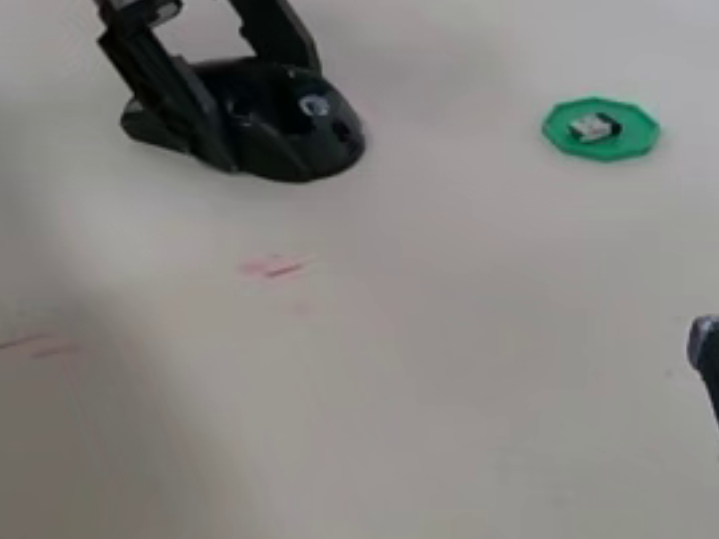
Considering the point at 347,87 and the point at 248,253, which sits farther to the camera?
the point at 347,87

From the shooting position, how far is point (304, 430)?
32.6cm

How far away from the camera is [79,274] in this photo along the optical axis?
39.0cm

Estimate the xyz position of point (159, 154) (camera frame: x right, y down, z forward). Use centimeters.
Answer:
(-9.0, -5.1, 45.8)

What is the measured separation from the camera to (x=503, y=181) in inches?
17.30

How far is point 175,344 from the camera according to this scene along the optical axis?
358 mm

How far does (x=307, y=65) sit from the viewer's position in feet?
1.573

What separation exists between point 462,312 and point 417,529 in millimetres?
98

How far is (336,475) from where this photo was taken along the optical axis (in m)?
0.311

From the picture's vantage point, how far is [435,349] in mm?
356

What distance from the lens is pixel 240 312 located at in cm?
37.2

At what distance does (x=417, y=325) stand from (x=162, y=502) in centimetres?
11.1

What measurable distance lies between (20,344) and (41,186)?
0.104 metres

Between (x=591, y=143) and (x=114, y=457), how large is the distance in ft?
0.821

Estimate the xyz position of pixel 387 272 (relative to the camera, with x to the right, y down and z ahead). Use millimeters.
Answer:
(9, 1, 391)

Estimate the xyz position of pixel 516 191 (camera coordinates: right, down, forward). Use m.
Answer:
(0.062, -0.031, 0.432)

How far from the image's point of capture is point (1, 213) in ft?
1.386

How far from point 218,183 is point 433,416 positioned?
160 mm

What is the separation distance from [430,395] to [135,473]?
0.097 m
